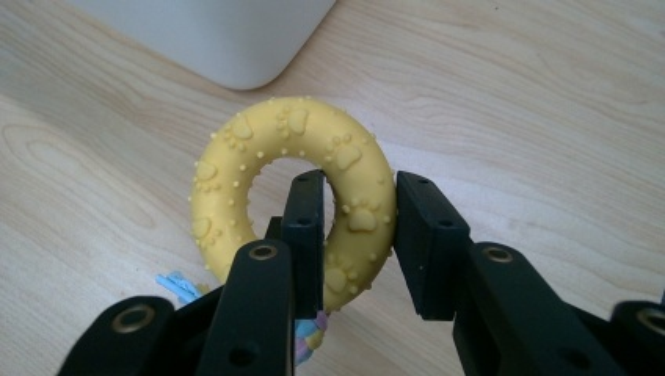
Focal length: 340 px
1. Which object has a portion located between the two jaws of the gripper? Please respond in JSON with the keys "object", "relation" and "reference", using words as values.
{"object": "yellow ring", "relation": "partly between", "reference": "the two black gripper jaws"}
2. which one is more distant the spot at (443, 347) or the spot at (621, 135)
spot at (621, 135)
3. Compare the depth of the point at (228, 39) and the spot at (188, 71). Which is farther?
spot at (188, 71)
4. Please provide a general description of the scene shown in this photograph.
A black two-jawed gripper is positioned around one side of a yellow ring with raised bumps and paw-print shapes, above a light wood-grain surface. Blue, purple and yellow strands are visible near the lower part of the ring. Part of a smooth, pale object with a rounded corner is visible at the top of the photograph.
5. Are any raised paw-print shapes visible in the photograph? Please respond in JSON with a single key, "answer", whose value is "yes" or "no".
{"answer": "yes"}
